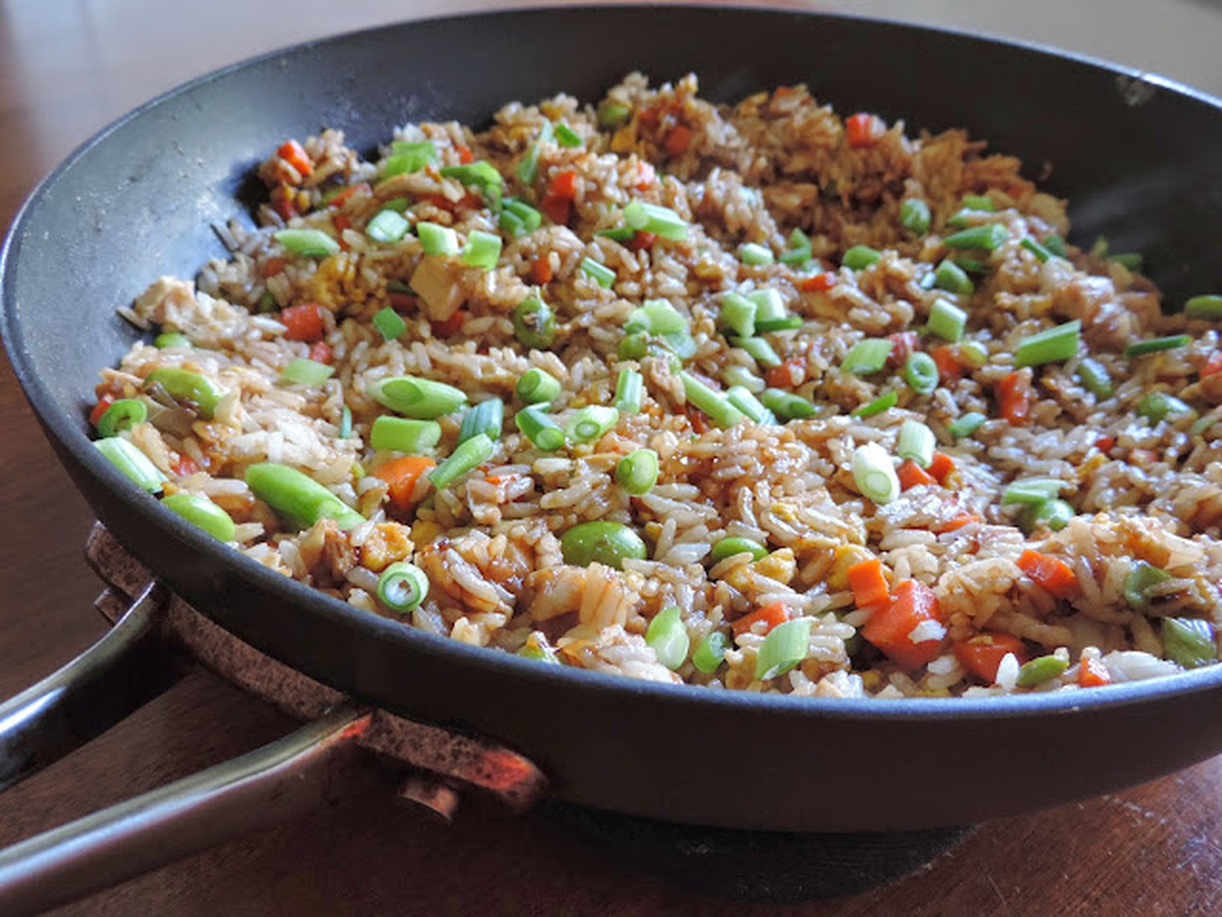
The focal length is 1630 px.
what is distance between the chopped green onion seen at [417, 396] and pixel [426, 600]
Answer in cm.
Somewhere around 5.9 cm.
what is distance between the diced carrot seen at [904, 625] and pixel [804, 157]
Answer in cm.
Somewhere around 17.1 cm.
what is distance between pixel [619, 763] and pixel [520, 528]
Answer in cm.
Somewhere around 7.6 cm.
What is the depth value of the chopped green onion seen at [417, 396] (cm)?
32.8 cm from the camera.
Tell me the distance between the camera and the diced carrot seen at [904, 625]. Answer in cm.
Estimated at 28.3 cm.
